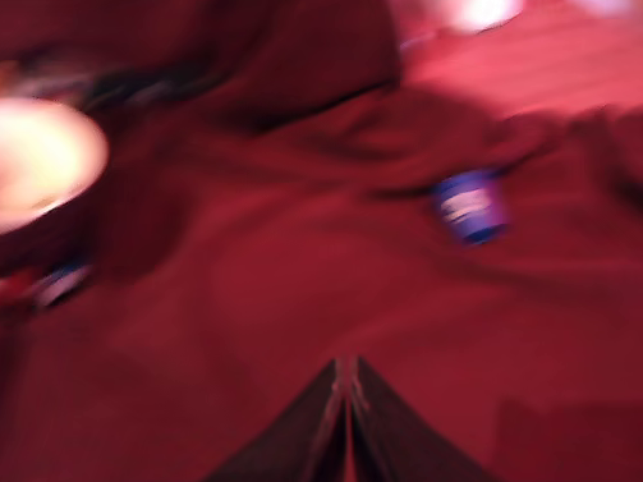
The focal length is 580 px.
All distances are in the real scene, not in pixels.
**Judging from the image, how far is the point at (538, 289) from the point at (554, 15)?**
43.4 centimeters

**Judging from the image, how far is the point at (503, 458) from the point at (500, 232)?**
15.6 centimeters

**Judging from the image, how far is the point at (202, 417) from the point at (255, 232)?**
12.9 centimeters

**Pick the farther one: the point at (202, 417) or the point at (255, 232).**
The point at (255, 232)

**What's farther from the viewpoint: the point at (554, 15) or the point at (201, 90)?**
The point at (554, 15)

**What's the camera's distance to the point at (500, 232)?**
39.3 centimeters

**i need the depth for the point at (538, 289)**
36.4 centimeters

**From where this photo was taken, how far away is the point at (503, 458)?**
29.3 centimeters

